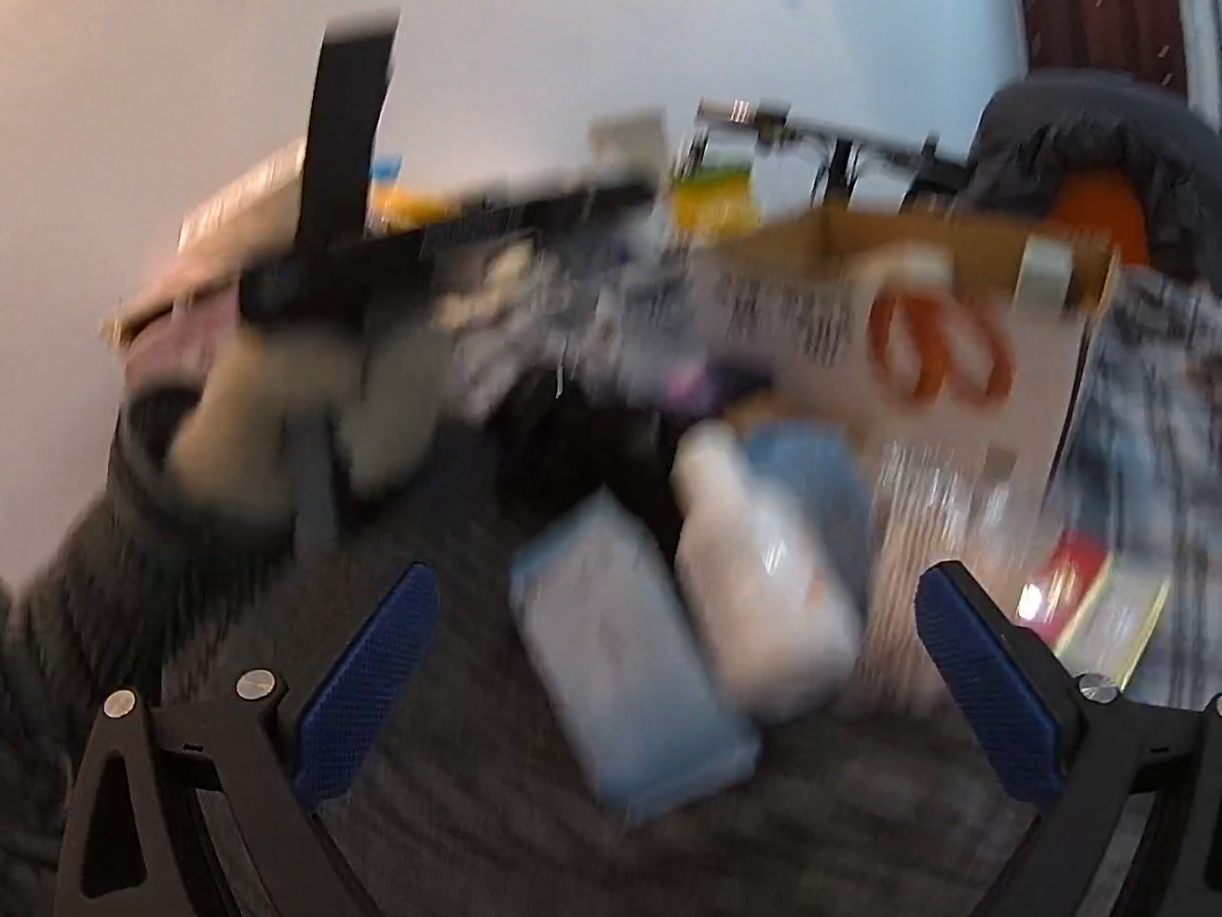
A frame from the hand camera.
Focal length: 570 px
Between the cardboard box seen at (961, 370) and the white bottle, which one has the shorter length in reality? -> white bottle
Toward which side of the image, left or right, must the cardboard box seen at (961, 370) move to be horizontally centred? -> left
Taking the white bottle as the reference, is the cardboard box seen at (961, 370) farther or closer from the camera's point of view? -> farther
